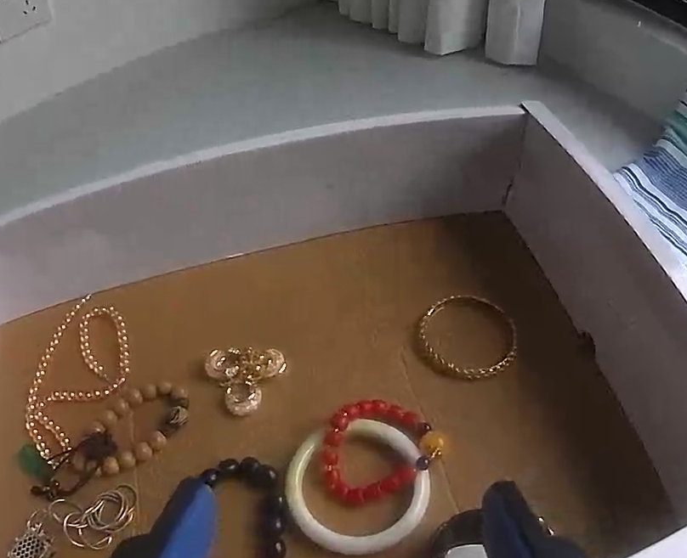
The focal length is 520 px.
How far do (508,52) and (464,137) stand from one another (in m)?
0.352

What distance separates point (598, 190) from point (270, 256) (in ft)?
0.782

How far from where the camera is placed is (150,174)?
322mm

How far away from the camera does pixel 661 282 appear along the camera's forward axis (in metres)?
0.251

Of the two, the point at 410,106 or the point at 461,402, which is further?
the point at 410,106

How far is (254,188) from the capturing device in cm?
35.5

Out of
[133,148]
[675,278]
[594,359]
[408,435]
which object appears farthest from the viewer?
[133,148]

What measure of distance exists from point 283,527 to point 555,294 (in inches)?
9.84

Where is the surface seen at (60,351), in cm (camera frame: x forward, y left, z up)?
(34.5, 21.0, -4.8)

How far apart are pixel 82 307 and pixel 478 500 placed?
31.7 centimetres

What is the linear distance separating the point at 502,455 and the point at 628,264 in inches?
5.40

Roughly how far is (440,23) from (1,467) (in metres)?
0.670

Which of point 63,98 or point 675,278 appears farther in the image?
point 63,98

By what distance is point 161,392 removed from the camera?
1.033 feet

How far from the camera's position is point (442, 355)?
33.2 cm

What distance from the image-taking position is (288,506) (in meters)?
0.262

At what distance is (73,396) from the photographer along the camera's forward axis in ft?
1.042

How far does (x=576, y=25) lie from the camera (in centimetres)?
56.7

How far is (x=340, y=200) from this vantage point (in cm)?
38.4

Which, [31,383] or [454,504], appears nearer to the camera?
[454,504]

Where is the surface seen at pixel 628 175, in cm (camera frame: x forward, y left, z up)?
(46.5, -28.5, 11.3)

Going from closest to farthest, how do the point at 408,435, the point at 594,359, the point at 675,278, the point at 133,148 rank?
1. the point at 675,278
2. the point at 408,435
3. the point at 594,359
4. the point at 133,148

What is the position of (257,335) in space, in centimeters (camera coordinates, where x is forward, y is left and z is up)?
(34.8, 5.8, -3.7)
